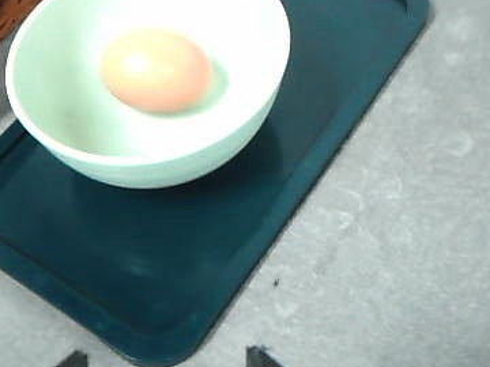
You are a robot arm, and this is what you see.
Should the egg go down or up in the frame in order to reach the tray at pixel (144, 265)?
A: up
B: down
Answer:
B
With the gripper fingers opening to 10 cm, is the egg too wide to fit between them?
A: Yes
B: No
Answer:
B
Identify the direction, left or right, in which the egg must move to be horizontally centred in the picture.
A: left
B: right
Answer:
B
